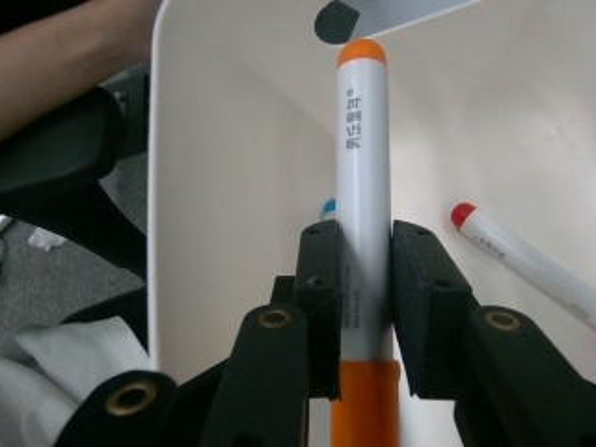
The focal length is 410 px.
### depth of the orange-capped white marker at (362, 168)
0.109 metres

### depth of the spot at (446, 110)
0.230 metres

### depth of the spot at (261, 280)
0.154 metres

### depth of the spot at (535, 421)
0.047 metres

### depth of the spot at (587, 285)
0.181 metres

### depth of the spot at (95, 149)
0.303 metres

